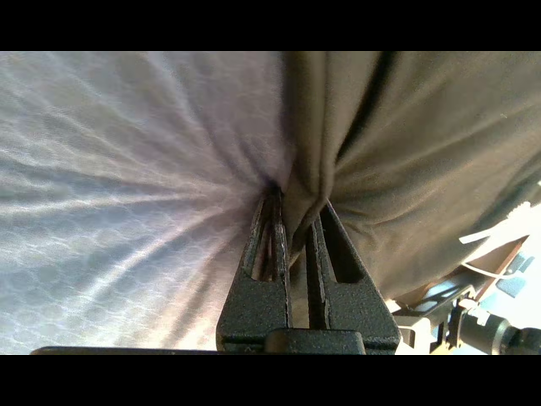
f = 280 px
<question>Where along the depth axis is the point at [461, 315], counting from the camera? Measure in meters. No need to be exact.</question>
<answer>0.52 m</answer>
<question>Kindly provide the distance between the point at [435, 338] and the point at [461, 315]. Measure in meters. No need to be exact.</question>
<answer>0.07 m</answer>
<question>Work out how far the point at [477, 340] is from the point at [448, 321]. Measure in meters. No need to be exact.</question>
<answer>0.05 m</answer>
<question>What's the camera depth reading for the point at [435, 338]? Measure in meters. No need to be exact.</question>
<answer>0.53 m</answer>
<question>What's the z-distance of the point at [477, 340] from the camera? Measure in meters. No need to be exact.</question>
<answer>0.50 m</answer>
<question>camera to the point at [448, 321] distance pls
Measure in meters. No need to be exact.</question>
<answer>0.53 m</answer>
